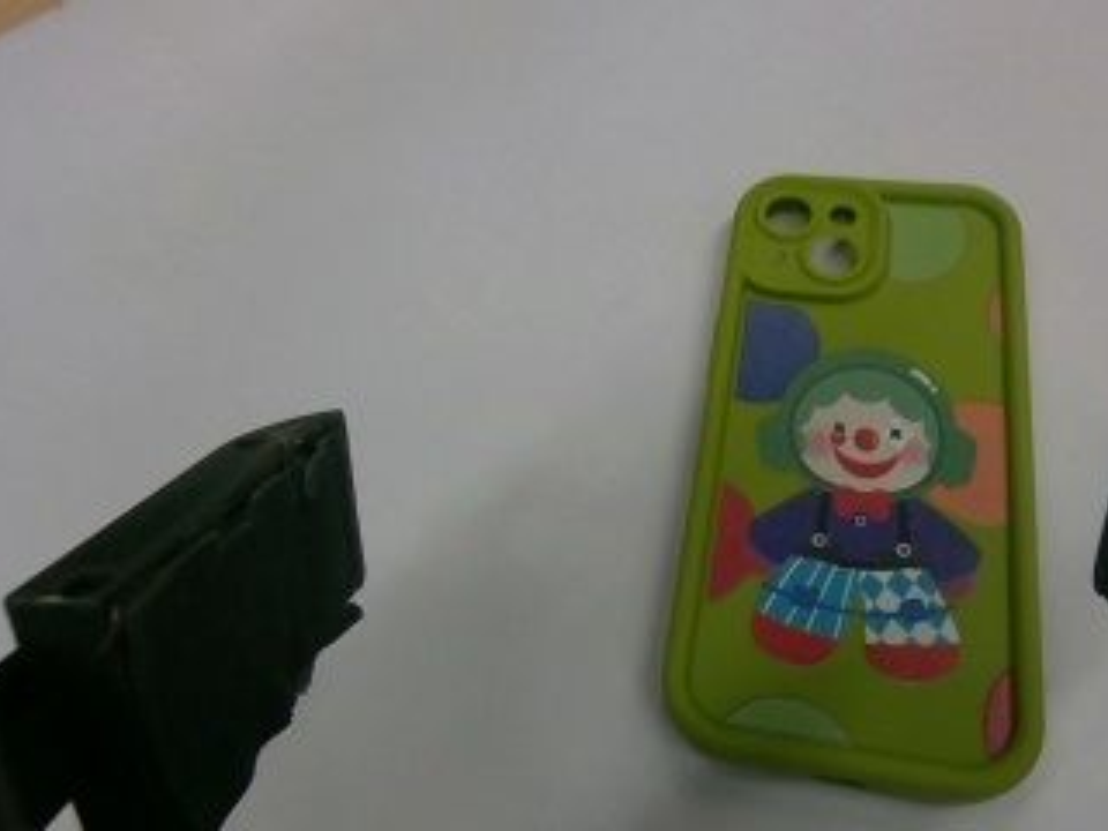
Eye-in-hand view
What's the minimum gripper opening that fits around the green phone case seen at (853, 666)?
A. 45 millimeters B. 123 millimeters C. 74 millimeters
C

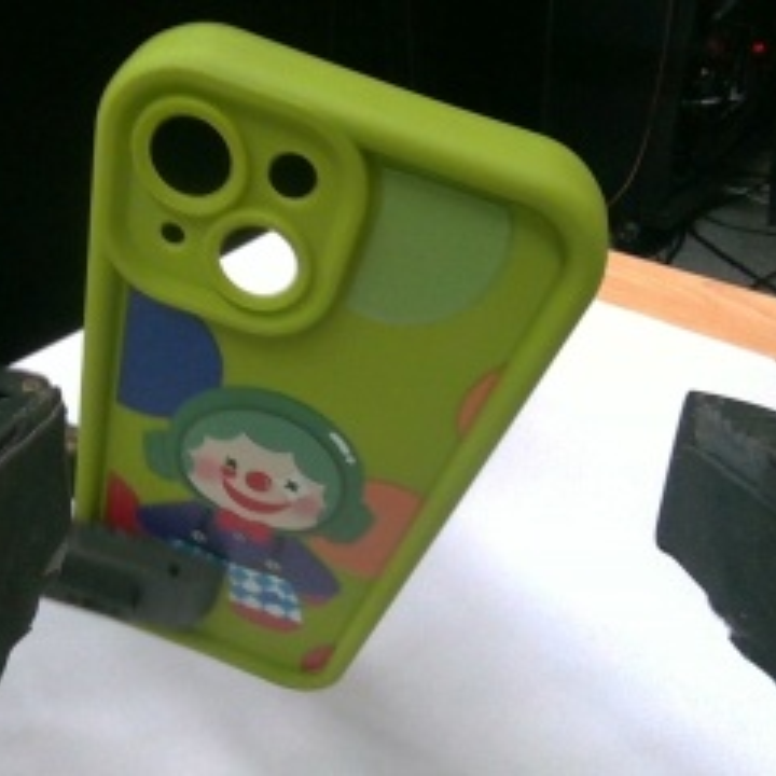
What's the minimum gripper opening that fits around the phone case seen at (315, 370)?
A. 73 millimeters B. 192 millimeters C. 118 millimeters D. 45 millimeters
A

